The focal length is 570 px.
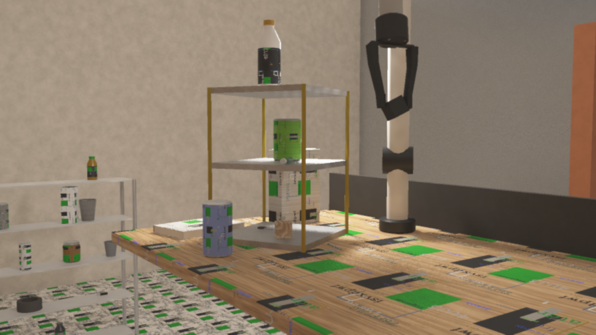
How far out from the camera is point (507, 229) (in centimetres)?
142.3

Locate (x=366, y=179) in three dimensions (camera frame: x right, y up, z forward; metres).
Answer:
(0.223, -0.038, 1.847)

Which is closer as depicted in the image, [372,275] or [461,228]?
[372,275]

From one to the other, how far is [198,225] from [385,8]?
774 mm

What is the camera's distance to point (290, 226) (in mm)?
1393

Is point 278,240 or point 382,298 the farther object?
point 278,240

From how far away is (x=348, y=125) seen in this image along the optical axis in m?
1.524

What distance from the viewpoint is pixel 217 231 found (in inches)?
48.74

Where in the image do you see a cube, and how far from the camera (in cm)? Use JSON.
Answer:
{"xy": [283, 229], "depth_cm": 139.0}

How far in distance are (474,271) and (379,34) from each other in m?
0.504

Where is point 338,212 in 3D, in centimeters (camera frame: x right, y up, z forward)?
(13.9, -15.2, 193.8)

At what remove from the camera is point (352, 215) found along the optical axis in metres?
1.878

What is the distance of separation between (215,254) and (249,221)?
514 millimetres

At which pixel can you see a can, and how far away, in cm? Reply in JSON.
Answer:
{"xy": [217, 228], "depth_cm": 123.7}

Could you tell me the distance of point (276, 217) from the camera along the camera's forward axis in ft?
5.445

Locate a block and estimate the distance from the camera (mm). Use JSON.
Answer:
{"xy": [395, 108], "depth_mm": 1090}

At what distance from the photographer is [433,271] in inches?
44.52

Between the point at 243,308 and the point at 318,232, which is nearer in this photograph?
the point at 243,308

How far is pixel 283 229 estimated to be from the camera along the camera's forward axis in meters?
1.391

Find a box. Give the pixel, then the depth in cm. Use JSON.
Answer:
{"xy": [291, 193], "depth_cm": 166.0}

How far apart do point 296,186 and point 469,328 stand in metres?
0.917
